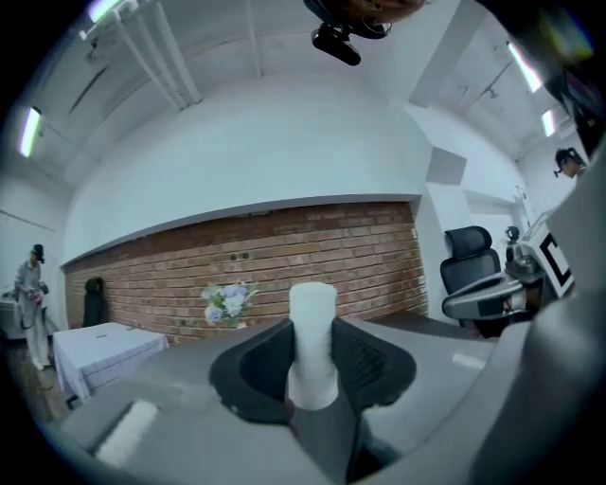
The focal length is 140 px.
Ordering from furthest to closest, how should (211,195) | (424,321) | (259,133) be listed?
1. (259,133)
2. (211,195)
3. (424,321)

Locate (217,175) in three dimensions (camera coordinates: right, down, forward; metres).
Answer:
(-0.481, -0.383, 0.655)

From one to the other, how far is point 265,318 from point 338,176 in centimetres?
81.7

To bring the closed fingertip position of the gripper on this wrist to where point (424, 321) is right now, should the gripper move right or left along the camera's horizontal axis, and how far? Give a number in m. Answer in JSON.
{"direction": "right", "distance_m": 0.536}

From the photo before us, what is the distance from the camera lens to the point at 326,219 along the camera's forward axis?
2.552ft

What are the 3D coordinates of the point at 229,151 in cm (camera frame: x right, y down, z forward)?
(-44.7, -55.7, 68.6)

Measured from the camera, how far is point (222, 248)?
0.72 meters

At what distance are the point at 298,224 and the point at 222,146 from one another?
690 mm

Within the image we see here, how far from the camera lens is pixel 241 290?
51.0cm

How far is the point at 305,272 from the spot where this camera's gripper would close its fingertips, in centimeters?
61.8

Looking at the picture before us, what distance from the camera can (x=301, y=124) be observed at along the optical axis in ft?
2.40

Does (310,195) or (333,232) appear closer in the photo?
(310,195)

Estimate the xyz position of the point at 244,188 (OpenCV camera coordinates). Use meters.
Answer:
(-0.303, -0.283, 0.647)

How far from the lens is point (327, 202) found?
720 mm

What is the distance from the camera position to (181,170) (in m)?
0.66

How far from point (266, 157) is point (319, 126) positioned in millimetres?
403

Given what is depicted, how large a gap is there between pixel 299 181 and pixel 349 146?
1.289 feet

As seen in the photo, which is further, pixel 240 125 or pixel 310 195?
pixel 240 125

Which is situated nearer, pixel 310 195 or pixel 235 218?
pixel 310 195

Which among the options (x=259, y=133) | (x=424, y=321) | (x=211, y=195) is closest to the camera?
(x=424, y=321)

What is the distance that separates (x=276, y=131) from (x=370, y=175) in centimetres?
62.0

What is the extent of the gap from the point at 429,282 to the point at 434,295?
0.264 ft

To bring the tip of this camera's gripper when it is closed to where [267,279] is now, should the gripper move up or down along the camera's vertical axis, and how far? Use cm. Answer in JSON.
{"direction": "down", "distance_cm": 12.1}

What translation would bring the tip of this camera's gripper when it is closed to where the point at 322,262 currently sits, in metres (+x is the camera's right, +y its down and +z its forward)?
(0.078, 0.035, 0.626)

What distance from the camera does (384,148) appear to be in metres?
0.73

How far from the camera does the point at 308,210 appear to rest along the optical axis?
0.78 m

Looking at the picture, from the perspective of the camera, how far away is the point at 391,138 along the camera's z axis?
74.5 cm
